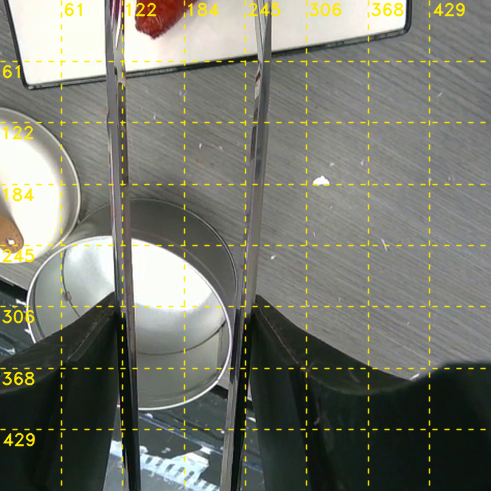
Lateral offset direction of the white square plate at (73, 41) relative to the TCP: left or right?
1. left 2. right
1
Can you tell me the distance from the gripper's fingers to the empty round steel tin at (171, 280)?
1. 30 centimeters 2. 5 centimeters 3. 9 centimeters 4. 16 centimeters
4
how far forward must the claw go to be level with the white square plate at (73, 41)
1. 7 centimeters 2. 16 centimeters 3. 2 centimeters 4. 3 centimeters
2
